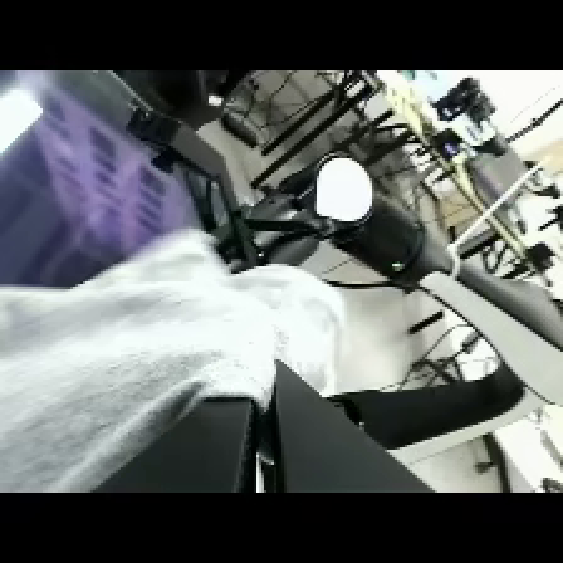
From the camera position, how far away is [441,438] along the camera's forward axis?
2.308 feet

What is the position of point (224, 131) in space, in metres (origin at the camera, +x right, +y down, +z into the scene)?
(-0.181, -0.771, 2.917)

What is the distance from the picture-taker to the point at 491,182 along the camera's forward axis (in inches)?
117.78

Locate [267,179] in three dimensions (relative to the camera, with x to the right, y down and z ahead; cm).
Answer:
(2.5, -52.9, 286.2)

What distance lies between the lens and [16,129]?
0.726 m

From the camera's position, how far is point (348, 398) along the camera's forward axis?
28.62 inches

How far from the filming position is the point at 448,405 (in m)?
0.733

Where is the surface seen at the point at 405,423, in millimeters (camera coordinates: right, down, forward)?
(167, 154, 702)

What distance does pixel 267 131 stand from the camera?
10.750ft

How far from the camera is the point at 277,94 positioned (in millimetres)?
3656

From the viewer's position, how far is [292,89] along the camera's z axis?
12.656 ft

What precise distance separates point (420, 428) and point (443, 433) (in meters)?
0.028

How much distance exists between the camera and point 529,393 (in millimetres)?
707
